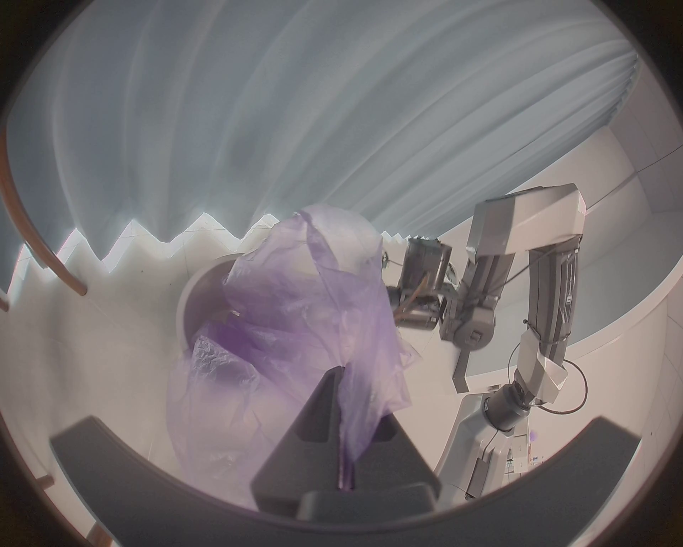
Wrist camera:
Input: Taking depth into account, what's the distance between the spot at pixel x=254, y=133 and the spot at pixel x=397, y=177? A rough figure will do. Spell it out.
Output: Forty-eight centimetres
Input: In this photo, does the spot at pixel x=254, y=133 lie less than 70 centimetres from the point the shot was taken from? Return a boolean.
Output: True
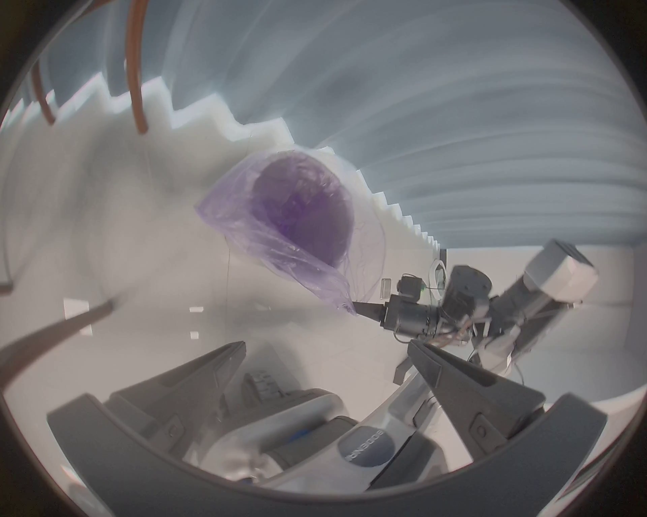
Input: Taking depth into account, what's the distance between the spot at pixel x=314, y=100 and the spot at pixel x=349, y=321? A rough figure will do. Spell it out.
Output: Eighty centimetres
Input: In this photo, does the spot at pixel x=466, y=250 lie less than 400 centimetres from the point the shot was taken from? Return a boolean.
Output: True
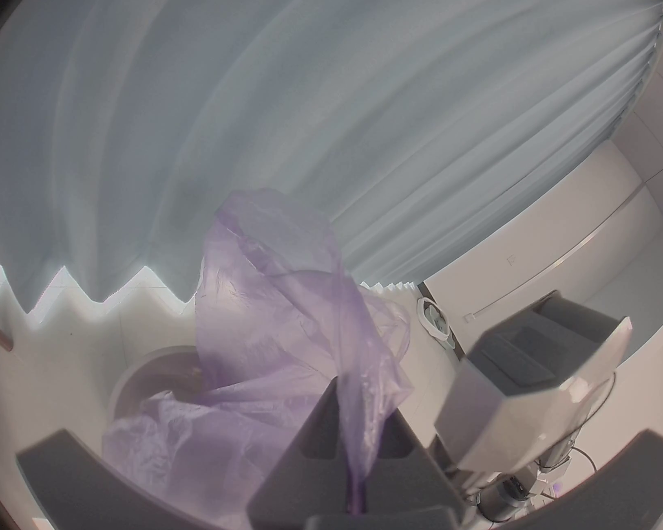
Input: Taking depth into account, what's the distance between the spot at pixel x=527, y=136 and the spot at pixel x=518, y=170? A rough figure will do. Spell it out.
Output: Twenty-four centimetres
Input: In this photo, does the spot at pixel x=440, y=232 lie less than 200 centimetres from the point the shot was taken from? Return a boolean.
Output: True
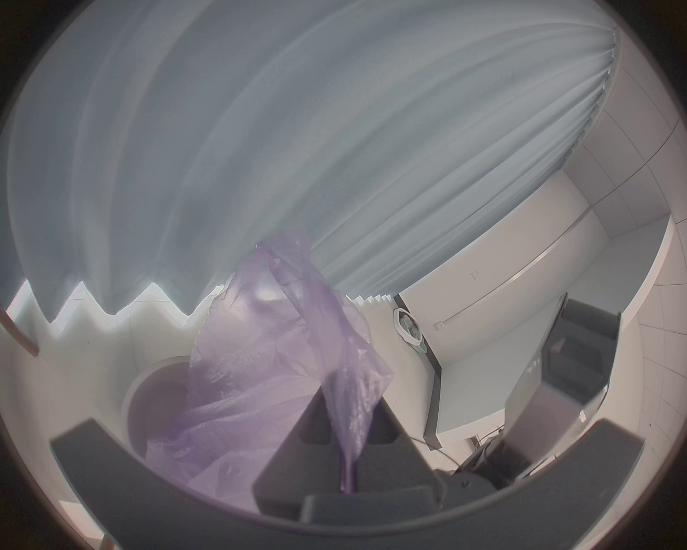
Input: Taking depth into account, what's the distance between the spot at pixel x=510, y=237 and the spot at pixel x=351, y=274? A rough figure will do. Spell it out.
Output: One hundred seventy-two centimetres
Input: In this photo, does the spot at pixel x=501, y=374 lie less than 46 centimetres from the point the shot was taken from? Return a boolean.
Output: False
